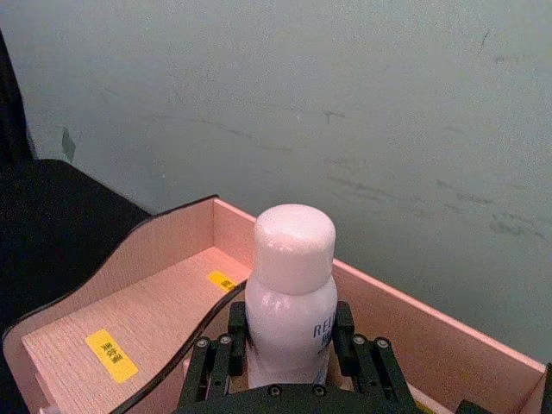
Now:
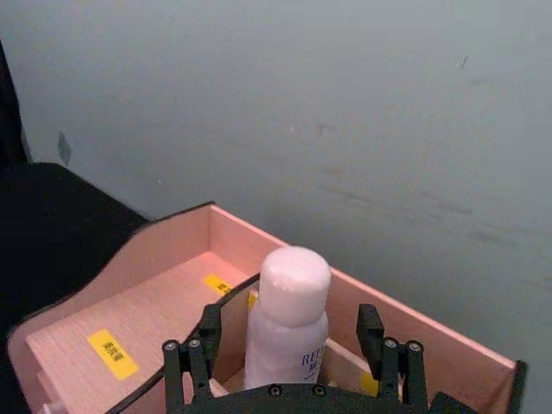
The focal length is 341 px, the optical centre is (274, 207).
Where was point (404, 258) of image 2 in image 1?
[419, 252]
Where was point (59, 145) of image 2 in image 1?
[63, 141]
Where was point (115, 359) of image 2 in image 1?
[113, 360]
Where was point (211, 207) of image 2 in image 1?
[215, 200]
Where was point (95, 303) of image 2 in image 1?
[94, 301]
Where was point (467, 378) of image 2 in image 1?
[492, 381]
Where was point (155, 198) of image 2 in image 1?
[159, 194]
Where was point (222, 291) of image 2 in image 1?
[226, 288]
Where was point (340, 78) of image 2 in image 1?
[348, 61]
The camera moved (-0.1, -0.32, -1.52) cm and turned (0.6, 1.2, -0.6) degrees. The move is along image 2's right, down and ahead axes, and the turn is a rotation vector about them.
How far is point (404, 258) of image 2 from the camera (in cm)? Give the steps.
Match in image 1: (419, 252)
Lens distortion: small
Corrected for the turn = (419, 252) rotated by (-0.6, -1.2, 0.6) degrees = (410, 257)
Parallax in x = 410 - 404 = 6 px, too small to triangulate
Depth ≈ 31.3 cm
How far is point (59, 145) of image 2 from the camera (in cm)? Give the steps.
Match in image 1: (63, 141)
Lens distortion: small
Corrected for the turn = (63, 141) rotated by (-0.6, -1.2, 0.6) degrees = (54, 142)
Parallax in x = 54 - 59 = -5 px, too small to triangulate
Depth ≈ 72.4 cm
